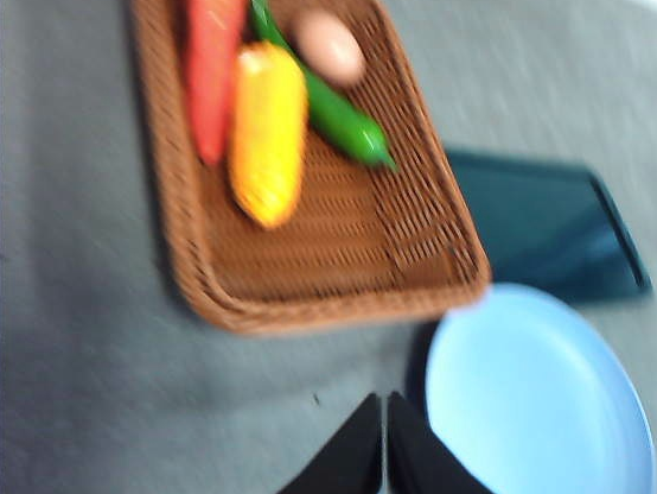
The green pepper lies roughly 30.4 cm from the fingertips.
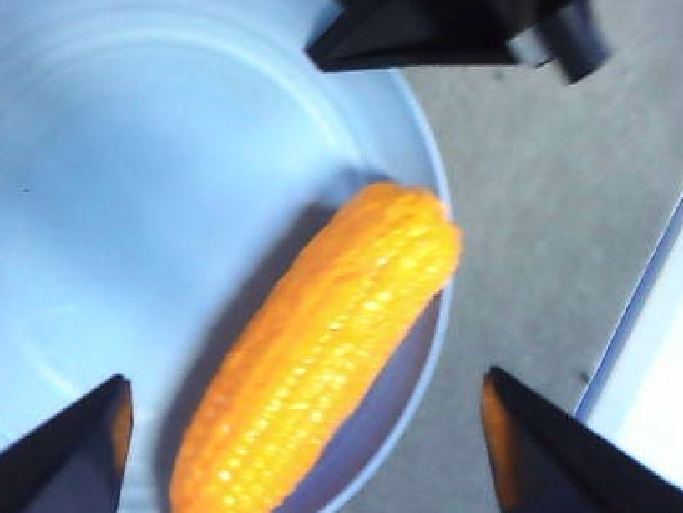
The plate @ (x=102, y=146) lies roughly 19.7 cm from the fingertips.
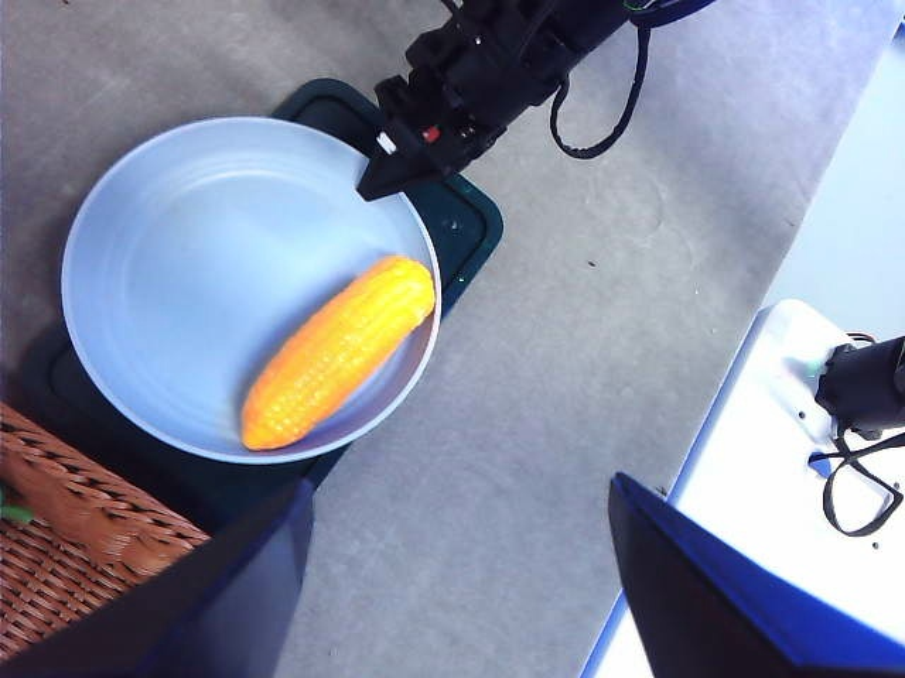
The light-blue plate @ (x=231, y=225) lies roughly 32.1 cm from the fingertips.
